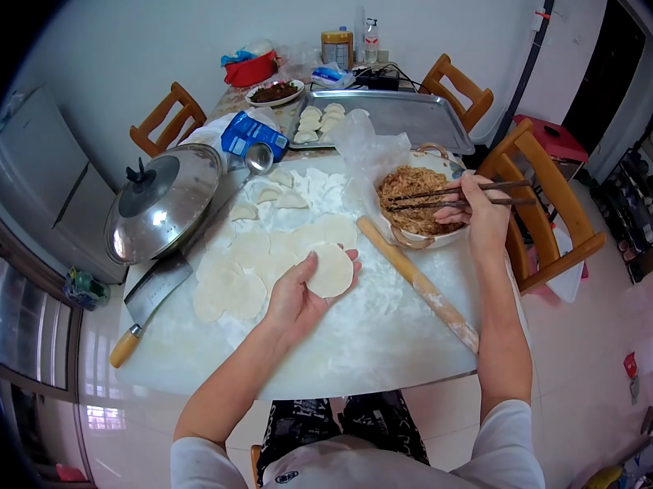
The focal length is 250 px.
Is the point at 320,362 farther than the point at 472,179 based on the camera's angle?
Yes

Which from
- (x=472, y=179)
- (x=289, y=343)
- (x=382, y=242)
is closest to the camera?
(x=472, y=179)

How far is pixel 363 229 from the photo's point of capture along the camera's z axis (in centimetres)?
41.1

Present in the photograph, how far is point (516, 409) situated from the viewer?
0.638 feet

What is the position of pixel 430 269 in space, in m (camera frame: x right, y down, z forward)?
(0.165, 0.040, 0.374)

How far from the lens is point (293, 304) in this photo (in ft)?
0.953

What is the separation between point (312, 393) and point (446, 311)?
219mm

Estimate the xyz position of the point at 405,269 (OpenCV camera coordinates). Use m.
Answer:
(0.118, 0.037, 0.363)

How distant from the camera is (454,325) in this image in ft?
1.007

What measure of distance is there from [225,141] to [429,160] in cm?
42.6

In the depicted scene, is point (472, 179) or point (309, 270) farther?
point (309, 270)

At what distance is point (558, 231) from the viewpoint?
898 millimetres

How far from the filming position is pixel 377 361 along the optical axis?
12.18 inches

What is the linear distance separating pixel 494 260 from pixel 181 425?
1.497ft

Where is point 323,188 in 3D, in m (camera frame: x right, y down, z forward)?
(-0.007, -0.109, 0.484)

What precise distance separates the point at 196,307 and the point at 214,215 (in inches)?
7.39

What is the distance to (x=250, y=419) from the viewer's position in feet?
3.508

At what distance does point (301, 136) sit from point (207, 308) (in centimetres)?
45.3

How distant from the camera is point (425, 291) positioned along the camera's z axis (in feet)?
1.105

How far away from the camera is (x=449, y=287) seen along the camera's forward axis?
358mm

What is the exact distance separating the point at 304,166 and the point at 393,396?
57.6cm

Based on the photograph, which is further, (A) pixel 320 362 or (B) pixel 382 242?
(B) pixel 382 242

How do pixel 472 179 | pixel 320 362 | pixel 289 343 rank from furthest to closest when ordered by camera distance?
pixel 320 362
pixel 289 343
pixel 472 179
